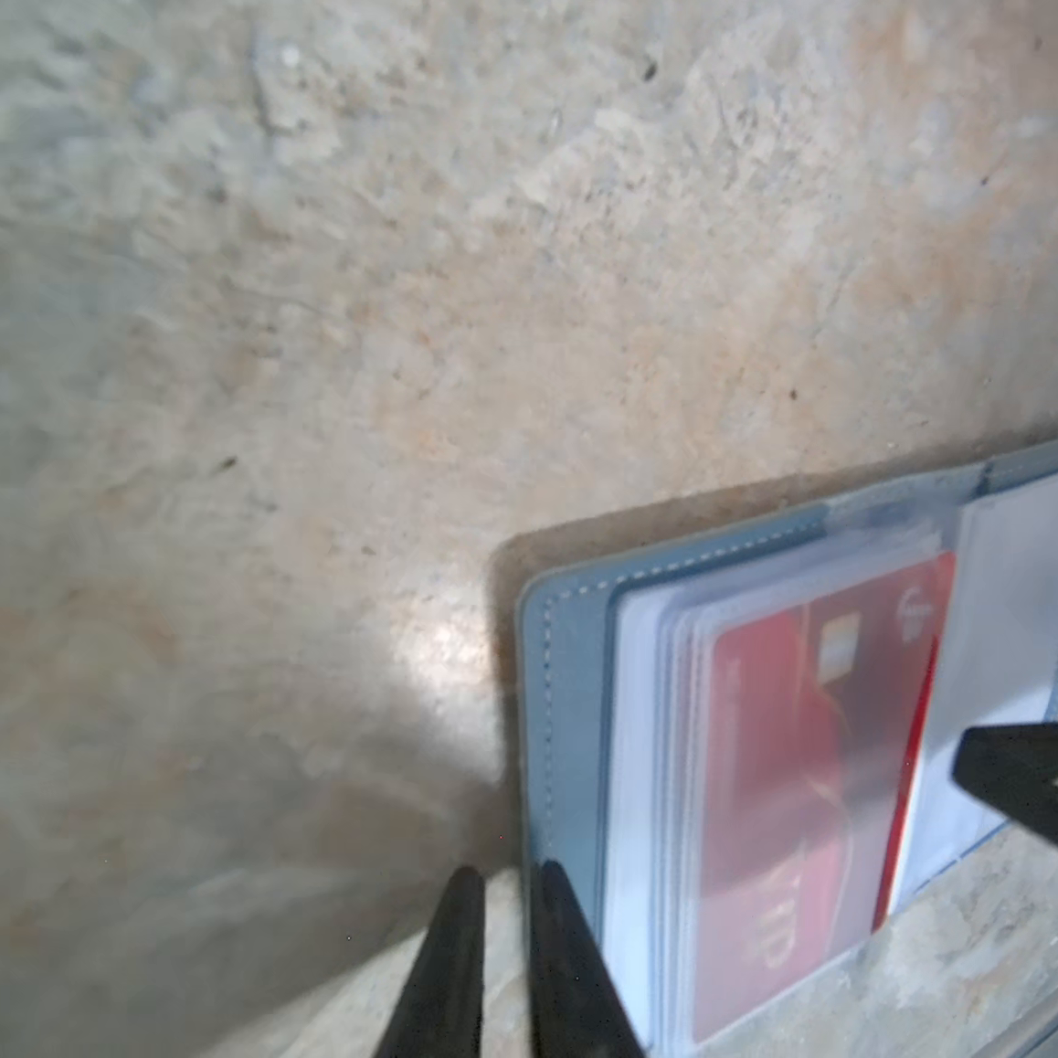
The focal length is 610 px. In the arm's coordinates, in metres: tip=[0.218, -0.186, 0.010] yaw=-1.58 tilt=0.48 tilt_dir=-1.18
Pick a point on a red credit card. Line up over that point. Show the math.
Red credit card: pixel (819, 671)
Going straight down, the gripper lands at: (481, 870)
Error right in the picture: about 0.056 m
Error up in the picture: about 0.028 m
Picture right, in the arm's axes = (cos(yaw), sin(yaw)) = (cos(-1.58), sin(-1.58)) = (-0.009, -1.000)
Picture up, in the arm's axes = (-sin(yaw), cos(yaw)) = (1.000, -0.009)
Move = error right * picture right + error up * picture up = 0.056 * (-0.009, -1.000) + 0.028 * (1.000, -0.009) = (0.027, -0.056) m
Target = tip + move = (0.218, -0.186) + (0.027, -0.056) = (0.245, -0.242) m
Length of the move = sqrt(0.027^2 + (-0.056)^2) = 0.062 m
Lined up to begin with (within 0.02 m)? 0.062 >= 0.02, so no
